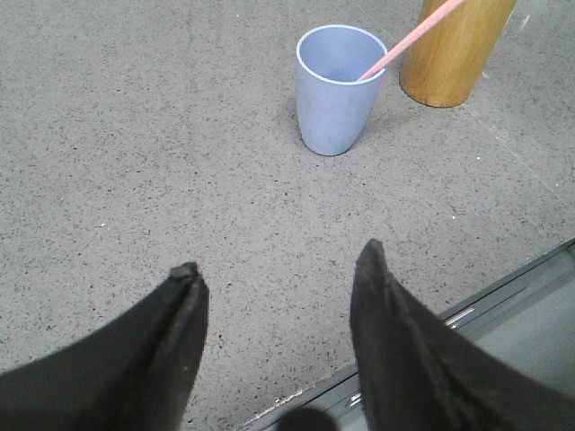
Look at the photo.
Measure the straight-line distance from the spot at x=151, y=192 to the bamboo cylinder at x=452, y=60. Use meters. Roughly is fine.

about 0.32 meters

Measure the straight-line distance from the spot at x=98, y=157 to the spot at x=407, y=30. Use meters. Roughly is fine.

about 0.41 meters

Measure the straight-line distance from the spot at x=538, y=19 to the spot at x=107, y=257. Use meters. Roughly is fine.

about 0.62 meters

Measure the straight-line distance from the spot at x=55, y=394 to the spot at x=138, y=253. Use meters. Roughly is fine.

about 0.33 meters

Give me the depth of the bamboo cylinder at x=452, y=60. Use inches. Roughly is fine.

about 17 inches

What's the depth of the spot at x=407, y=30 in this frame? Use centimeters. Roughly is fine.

about 58 centimeters

